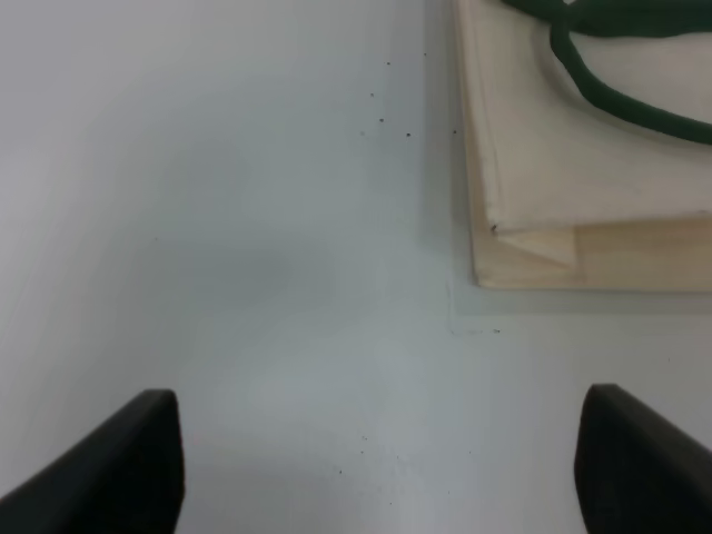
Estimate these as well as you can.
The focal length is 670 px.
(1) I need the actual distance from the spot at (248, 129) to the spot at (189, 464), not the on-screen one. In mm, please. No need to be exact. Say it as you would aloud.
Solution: Two hundred three millimetres.
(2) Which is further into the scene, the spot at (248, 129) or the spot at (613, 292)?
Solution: The spot at (248, 129).
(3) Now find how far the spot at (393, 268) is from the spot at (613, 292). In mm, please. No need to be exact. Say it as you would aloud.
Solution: One hundred fifteen millimetres.
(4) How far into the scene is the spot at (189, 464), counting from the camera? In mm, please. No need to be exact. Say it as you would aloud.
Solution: Three hundred four millimetres.
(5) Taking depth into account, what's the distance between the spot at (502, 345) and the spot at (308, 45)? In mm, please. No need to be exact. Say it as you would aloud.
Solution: Two hundred forty-two millimetres.
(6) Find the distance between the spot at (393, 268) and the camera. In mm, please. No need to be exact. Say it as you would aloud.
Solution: Three hundred sixty millimetres.
